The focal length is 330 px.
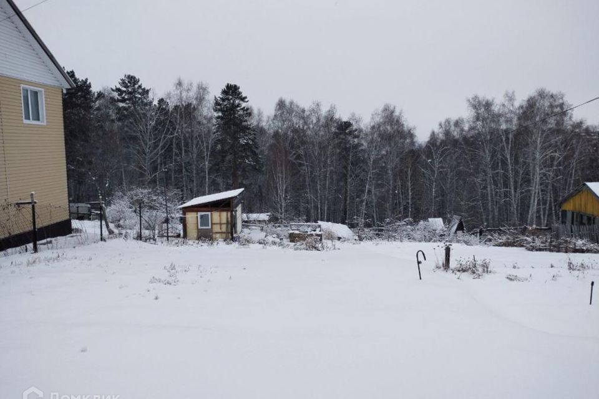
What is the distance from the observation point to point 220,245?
12.4m

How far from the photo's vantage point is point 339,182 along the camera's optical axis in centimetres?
3722

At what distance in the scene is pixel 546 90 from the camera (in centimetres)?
2527

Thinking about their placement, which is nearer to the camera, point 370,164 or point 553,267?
point 553,267

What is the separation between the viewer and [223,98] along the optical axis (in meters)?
28.9

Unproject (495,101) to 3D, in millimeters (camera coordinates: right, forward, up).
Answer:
(16662, 27859, 8371)

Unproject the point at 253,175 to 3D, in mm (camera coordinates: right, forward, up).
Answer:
(-5232, 37312, 2740)

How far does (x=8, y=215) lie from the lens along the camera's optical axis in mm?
10734

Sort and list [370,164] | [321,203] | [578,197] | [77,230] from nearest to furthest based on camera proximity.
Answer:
[77,230] < [578,197] < [370,164] < [321,203]

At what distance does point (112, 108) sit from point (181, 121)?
1465 centimetres

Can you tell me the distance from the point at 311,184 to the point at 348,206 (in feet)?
15.8

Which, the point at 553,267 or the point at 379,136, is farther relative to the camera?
the point at 379,136

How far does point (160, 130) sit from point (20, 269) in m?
26.4

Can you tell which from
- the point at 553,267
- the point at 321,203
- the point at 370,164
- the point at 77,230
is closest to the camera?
the point at 553,267

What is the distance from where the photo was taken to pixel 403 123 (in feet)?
109

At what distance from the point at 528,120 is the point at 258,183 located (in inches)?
1025

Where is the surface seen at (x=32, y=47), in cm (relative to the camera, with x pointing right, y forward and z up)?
(-971, 1188, 554)

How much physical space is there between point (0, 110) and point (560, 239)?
74.4 ft

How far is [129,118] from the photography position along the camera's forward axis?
2967cm

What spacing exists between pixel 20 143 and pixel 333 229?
1678cm

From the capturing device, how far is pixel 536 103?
82.3 ft

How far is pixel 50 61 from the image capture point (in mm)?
12289

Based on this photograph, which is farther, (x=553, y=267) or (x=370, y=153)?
(x=370, y=153)
